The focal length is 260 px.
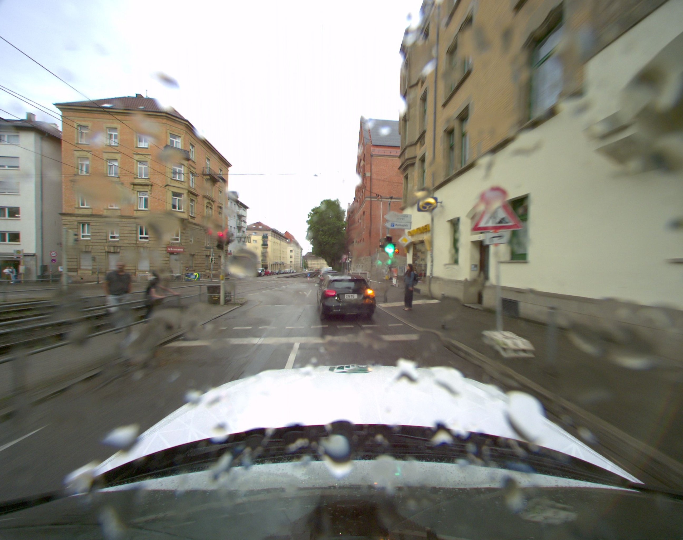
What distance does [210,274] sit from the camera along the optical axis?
34265 millimetres

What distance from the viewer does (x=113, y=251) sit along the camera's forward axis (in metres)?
29.9

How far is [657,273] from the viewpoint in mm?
4013

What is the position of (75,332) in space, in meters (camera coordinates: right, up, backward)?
(-7.17, -1.67, -6.76)

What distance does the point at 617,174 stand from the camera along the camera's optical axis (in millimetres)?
4547

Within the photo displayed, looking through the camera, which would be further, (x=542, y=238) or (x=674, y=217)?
(x=542, y=238)

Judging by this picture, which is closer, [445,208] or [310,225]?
[445,208]

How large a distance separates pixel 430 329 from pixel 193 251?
3591 centimetres

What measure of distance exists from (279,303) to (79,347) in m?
7.17

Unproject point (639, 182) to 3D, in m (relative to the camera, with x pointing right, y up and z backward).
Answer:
(4.87, 1.41, -4.23)

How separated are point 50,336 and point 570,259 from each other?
1210cm

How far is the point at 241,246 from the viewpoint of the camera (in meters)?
60.3

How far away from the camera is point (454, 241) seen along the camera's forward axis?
431 inches

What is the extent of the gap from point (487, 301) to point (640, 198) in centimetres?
437

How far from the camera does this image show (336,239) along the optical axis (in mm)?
60596

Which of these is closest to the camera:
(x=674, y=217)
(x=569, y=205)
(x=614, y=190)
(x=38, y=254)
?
(x=674, y=217)

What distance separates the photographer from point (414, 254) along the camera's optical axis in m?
15.3

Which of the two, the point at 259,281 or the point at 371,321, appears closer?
the point at 371,321

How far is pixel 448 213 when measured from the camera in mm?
10867

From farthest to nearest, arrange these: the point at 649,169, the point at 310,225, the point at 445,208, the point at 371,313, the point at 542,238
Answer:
the point at 310,225
the point at 445,208
the point at 371,313
the point at 542,238
the point at 649,169

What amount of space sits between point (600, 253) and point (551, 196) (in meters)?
1.72

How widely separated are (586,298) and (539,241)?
1723 mm

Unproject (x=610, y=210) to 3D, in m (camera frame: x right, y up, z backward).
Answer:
(4.82, 1.04, -4.66)
